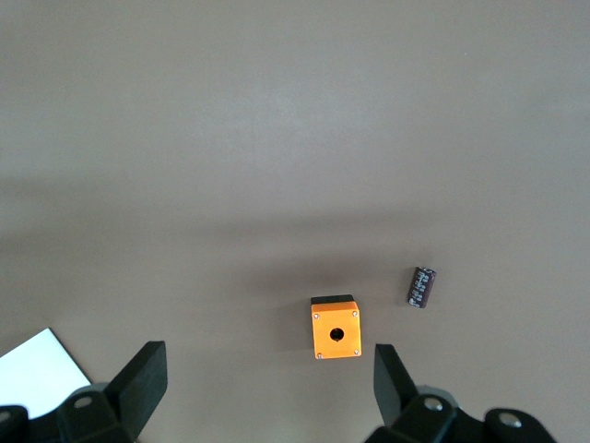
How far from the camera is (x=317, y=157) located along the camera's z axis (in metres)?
0.563

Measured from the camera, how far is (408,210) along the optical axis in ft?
1.895

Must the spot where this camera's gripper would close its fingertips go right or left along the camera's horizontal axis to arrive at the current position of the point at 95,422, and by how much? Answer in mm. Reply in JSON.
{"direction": "left", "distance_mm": 44}

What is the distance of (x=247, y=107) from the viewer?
551mm

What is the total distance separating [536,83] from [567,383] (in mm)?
520

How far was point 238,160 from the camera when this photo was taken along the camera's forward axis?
1.852ft

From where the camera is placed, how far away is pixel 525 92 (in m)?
0.546

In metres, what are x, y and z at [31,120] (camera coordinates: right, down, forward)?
(-0.417, -0.161, 0.554)

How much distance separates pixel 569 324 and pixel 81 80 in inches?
35.29

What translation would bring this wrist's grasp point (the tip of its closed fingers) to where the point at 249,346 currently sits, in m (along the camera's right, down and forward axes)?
(-0.073, 0.155, 0.456)

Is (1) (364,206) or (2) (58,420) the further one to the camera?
(1) (364,206)

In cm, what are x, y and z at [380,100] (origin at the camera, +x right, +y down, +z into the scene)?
(12.8, -18.9, 54.8)

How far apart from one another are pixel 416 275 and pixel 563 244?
252mm

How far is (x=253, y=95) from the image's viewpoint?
547mm

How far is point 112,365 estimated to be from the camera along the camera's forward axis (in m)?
0.626

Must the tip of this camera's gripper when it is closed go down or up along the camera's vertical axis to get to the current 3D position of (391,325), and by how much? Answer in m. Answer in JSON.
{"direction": "down", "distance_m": 0.116}

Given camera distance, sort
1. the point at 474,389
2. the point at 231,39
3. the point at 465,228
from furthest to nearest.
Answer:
the point at 474,389 → the point at 465,228 → the point at 231,39

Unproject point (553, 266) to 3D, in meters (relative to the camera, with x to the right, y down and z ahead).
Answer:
(0.430, 0.073, 0.593)

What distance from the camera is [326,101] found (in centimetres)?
54.9

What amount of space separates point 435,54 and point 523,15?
0.139 meters

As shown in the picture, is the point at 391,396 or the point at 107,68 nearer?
the point at 391,396

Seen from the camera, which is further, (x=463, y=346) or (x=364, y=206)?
(x=463, y=346)

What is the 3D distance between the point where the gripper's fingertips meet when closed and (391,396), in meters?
0.060

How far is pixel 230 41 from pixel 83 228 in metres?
0.382

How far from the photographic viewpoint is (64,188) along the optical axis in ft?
1.879

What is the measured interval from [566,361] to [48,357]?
2.907 ft

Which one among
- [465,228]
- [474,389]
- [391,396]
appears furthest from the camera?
[474,389]
